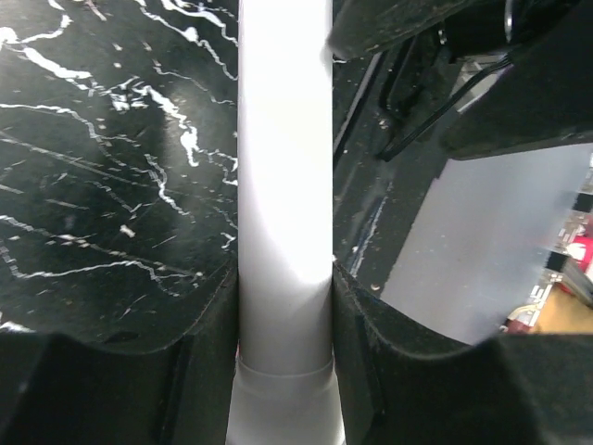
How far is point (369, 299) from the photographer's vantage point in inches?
3.95

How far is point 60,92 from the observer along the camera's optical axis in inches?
6.72

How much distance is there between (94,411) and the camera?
0.041m

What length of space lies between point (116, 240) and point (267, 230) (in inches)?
4.99

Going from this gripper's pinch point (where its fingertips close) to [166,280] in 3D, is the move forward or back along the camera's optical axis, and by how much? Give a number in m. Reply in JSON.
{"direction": "forward", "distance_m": 0.078}

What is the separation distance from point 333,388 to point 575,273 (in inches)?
28.22

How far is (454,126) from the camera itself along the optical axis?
152 millimetres

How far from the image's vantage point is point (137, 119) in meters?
0.193

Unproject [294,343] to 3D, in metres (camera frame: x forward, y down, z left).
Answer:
(0.117, 0.038, -0.001)

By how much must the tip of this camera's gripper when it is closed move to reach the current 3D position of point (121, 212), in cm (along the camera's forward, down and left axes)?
(5.2, -2.5, 9.2)

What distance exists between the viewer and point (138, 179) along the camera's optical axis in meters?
0.201

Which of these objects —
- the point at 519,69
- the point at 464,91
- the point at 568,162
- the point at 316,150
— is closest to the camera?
the point at 316,150

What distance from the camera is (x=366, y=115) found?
288mm

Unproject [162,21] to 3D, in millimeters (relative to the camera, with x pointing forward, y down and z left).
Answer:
(187, -106, 66)

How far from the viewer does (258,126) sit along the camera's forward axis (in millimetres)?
115

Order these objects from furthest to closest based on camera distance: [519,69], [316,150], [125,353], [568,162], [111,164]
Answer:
1. [568,162]
2. [111,164]
3. [519,69]
4. [316,150]
5. [125,353]

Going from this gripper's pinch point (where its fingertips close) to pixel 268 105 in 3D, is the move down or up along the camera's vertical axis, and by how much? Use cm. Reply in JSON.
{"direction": "up", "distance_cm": 5.6}

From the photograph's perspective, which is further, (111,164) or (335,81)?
(335,81)

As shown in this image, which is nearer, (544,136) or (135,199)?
(544,136)

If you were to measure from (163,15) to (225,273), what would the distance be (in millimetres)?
146

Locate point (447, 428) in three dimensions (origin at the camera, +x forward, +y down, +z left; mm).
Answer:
(44, 25, -19)

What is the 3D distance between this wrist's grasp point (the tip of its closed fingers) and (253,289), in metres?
0.032

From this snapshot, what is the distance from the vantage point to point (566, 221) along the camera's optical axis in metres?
0.599

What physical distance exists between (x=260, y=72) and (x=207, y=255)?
0.490ft

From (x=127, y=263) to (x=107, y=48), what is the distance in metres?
0.115

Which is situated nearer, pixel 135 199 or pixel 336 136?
pixel 135 199

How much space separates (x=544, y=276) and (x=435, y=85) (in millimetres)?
472
